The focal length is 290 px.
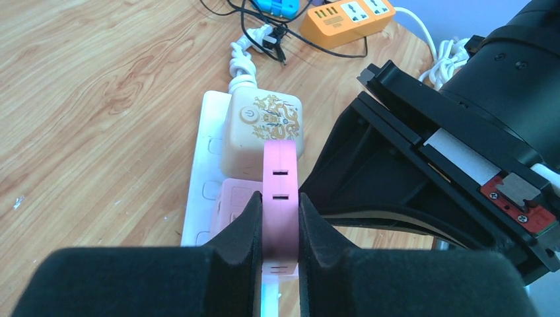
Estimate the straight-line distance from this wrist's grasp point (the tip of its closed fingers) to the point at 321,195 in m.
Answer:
0.027

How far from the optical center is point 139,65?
0.970ft

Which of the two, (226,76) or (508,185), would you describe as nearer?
(508,185)

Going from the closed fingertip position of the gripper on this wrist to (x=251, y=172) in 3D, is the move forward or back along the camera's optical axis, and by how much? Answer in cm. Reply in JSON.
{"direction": "forward", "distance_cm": 6.8}

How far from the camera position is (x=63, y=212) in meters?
0.222

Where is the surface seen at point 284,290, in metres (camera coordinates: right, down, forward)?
(0.000, 0.115, 0.254)

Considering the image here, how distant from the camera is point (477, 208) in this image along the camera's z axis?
0.098 meters

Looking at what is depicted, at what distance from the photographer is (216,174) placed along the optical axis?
243mm

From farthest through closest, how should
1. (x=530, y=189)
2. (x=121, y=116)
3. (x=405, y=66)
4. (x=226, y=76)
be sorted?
(x=405, y=66), (x=226, y=76), (x=121, y=116), (x=530, y=189)

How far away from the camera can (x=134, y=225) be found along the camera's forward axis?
0.235 m

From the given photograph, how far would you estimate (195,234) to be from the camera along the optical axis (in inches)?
8.75

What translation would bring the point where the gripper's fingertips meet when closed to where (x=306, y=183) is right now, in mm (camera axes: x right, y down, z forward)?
(14, -4, 30)

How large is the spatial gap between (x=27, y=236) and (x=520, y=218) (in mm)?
292

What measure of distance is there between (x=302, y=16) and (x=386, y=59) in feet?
0.478

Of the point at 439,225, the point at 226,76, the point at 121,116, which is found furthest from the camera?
the point at 226,76

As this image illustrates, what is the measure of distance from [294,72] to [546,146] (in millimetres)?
295

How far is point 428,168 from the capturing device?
0.112m

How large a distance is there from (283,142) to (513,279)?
0.115m

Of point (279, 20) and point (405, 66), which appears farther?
point (405, 66)

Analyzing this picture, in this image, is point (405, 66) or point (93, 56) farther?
point (405, 66)

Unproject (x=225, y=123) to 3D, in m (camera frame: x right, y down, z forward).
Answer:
(-0.046, -0.030, 0.222)

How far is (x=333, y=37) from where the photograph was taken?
14.99 inches

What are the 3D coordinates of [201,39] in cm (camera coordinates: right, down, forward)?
(-10.0, -14.5, 33.6)

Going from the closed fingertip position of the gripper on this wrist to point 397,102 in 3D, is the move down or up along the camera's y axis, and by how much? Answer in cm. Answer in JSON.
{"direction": "up", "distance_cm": 4.7}

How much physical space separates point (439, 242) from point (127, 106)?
1.220ft

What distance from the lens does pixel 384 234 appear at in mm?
312

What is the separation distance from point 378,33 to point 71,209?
0.468 metres
